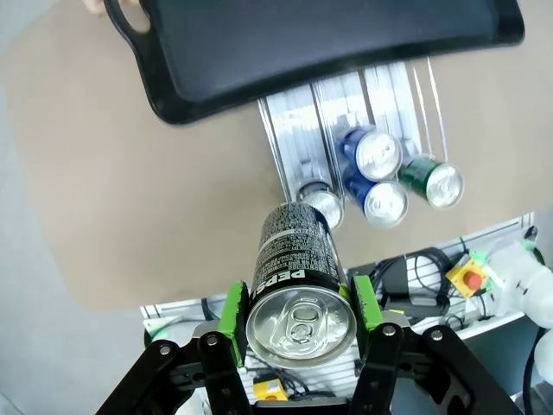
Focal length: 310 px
The spot at pixel (x=488, y=283) has a depth from the camera of 634mm.
The distance of the spot at pixel (x=488, y=283) from the spot at pixel (x=326, y=308) is about 726mm.
Of the spot at pixel (x=193, y=28) and the spot at pixel (x=486, y=346), the more remote from the camera is the spot at pixel (x=486, y=346).
In the depth comparison of the spot at pixel (x=73, y=317) and the spot at pixel (x=326, y=308), the closer one is the spot at pixel (x=326, y=308).
Taking depth into account, the spot at pixel (x=345, y=126) and the spot at pixel (x=289, y=112) are 84mm apart.
From where the picture was taken, the spot at pixel (x=345, y=126) is about 437mm away.
The camera is separated from the spot at pixel (x=289, y=112) by 433mm.
